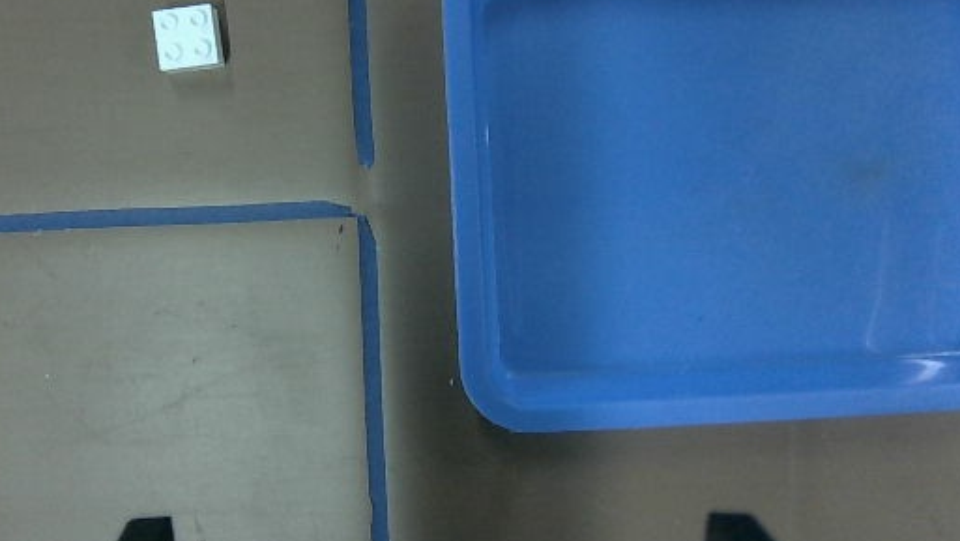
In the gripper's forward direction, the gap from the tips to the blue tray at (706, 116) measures 335 mm.
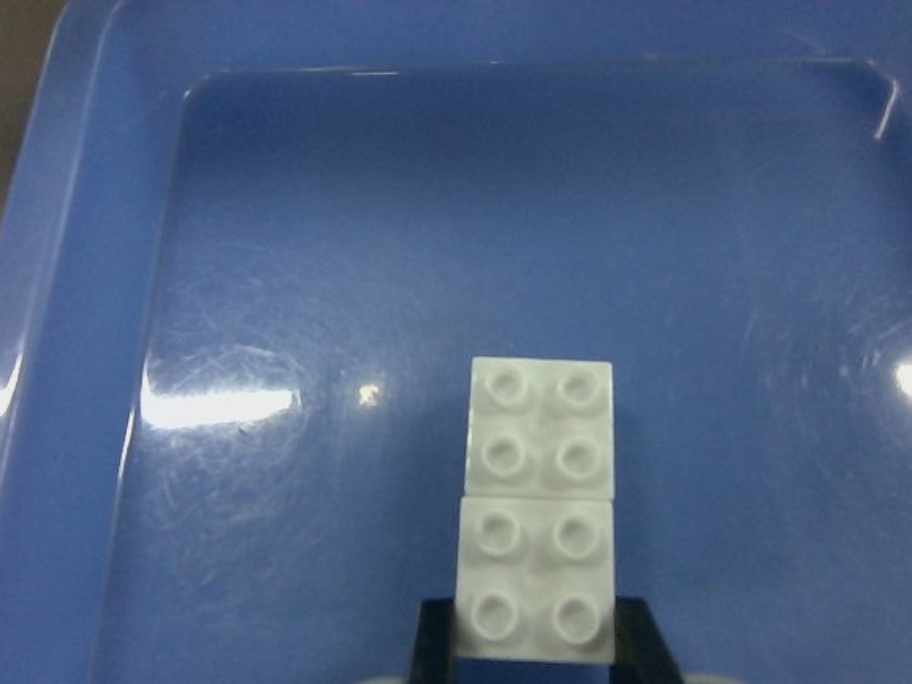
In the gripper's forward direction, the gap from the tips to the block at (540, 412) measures 7 mm.
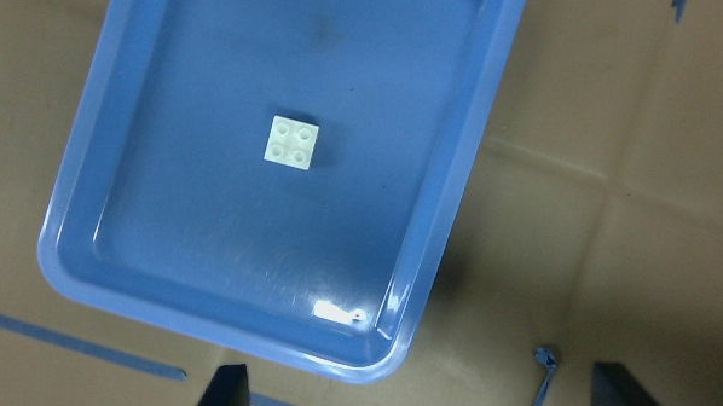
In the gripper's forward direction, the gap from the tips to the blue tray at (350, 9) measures 266 mm.
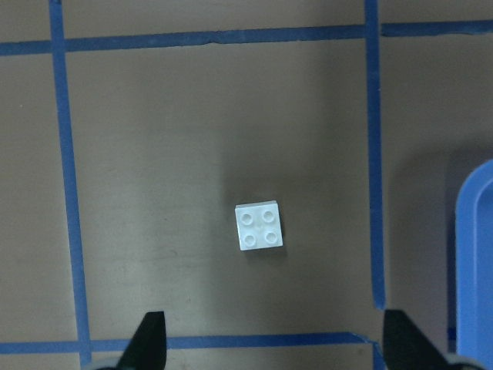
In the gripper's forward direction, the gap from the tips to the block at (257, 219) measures 106 mm.
